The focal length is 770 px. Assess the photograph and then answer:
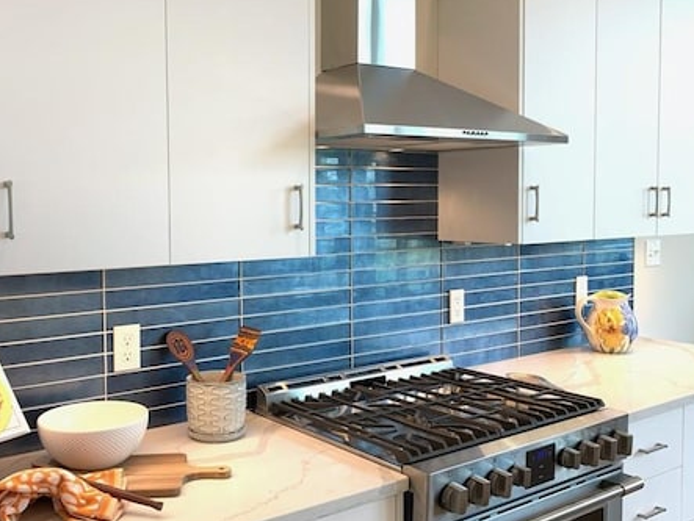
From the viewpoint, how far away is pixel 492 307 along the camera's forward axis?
9.38ft

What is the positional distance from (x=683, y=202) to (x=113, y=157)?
2.22m

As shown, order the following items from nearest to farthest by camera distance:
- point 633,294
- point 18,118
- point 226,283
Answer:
point 18,118, point 226,283, point 633,294

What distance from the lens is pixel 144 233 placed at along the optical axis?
164cm

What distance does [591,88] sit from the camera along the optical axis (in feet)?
8.40

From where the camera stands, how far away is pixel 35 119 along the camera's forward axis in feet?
4.81

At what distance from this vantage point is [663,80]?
2.79 metres

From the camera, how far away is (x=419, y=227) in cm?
261

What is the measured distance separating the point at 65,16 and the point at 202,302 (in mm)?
881

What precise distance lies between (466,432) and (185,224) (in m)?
0.84

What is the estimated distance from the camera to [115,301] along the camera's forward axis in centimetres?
194

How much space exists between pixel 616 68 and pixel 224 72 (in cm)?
149

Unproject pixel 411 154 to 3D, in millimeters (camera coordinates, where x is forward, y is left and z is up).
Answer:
(2572, -213, 356)

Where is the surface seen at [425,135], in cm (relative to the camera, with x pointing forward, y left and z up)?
(192, -19, 31)

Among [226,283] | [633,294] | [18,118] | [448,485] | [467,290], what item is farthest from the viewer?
[633,294]

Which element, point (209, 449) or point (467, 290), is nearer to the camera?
point (209, 449)

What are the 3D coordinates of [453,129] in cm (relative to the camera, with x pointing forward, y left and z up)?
(198, -27, 34)

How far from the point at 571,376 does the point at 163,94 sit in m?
1.70

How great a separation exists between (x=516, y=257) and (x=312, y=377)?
40.3 inches

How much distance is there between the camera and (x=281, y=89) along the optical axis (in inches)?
72.5

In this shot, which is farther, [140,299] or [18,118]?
[140,299]

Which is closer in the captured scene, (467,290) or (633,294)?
(467,290)

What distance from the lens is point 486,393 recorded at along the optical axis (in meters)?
2.32
